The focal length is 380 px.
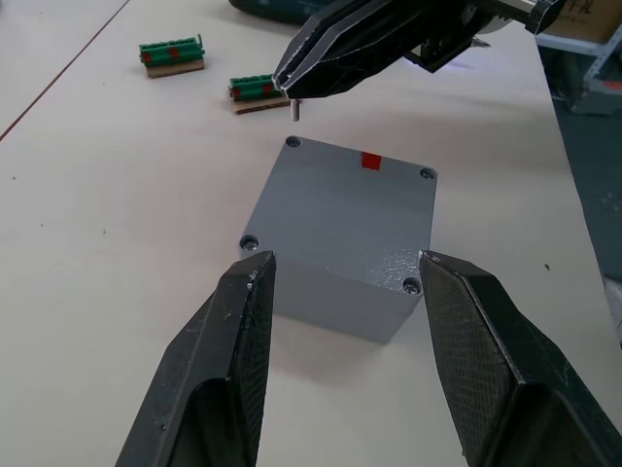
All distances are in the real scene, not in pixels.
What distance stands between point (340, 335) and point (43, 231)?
17.5 centimetres

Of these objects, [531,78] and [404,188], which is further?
[531,78]

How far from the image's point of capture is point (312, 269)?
148mm

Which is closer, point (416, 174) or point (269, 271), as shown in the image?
point (269, 271)

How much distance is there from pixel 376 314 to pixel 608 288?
160 mm

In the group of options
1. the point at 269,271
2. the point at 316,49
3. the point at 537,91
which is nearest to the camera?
the point at 269,271

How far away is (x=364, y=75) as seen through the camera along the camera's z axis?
0.159 meters

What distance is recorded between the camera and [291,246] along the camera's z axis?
0.152 meters

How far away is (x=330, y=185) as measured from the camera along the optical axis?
172mm

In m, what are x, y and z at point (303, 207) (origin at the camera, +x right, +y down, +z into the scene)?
(-0.003, -0.010, 0.164)

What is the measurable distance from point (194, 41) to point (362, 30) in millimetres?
196

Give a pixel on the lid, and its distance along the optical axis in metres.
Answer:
(340,208), 0.165 metres

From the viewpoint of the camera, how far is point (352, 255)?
0.496ft

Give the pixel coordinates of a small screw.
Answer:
(293, 108)

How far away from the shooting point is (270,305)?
3.43 inches

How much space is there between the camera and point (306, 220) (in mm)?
160

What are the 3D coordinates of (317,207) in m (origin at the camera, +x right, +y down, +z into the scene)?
(0.003, -0.010, 0.164)

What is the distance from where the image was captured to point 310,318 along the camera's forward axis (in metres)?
0.185

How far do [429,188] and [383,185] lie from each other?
0.070ft
